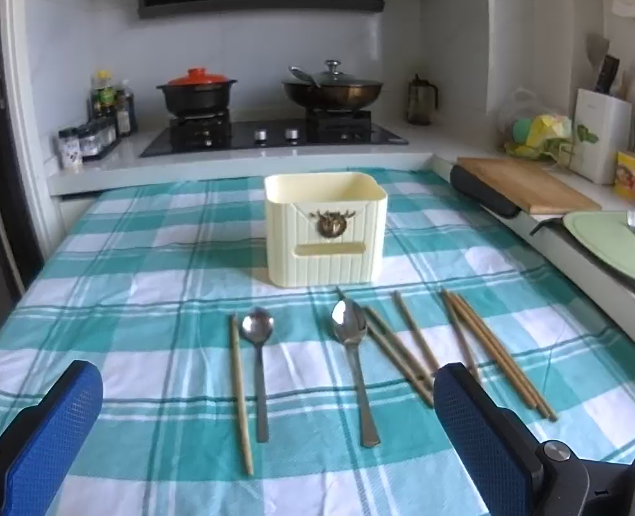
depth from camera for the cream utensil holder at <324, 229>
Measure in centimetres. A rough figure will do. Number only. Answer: 51
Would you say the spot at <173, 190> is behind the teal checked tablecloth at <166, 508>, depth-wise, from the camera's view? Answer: yep
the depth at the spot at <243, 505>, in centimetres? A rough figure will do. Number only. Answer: 26
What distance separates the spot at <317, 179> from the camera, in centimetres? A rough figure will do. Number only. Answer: 61
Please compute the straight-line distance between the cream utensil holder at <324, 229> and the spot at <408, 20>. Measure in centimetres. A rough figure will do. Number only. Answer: 129
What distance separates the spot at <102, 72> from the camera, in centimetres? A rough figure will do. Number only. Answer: 112
